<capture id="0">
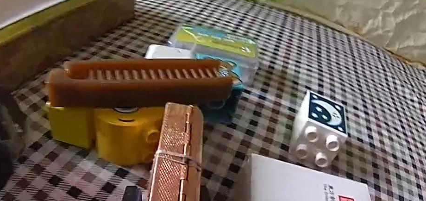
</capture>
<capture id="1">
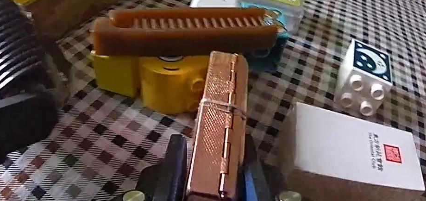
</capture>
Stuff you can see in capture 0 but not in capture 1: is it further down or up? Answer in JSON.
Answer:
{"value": "up"}
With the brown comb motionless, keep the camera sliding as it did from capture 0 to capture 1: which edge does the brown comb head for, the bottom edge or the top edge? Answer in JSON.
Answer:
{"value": "the top edge"}
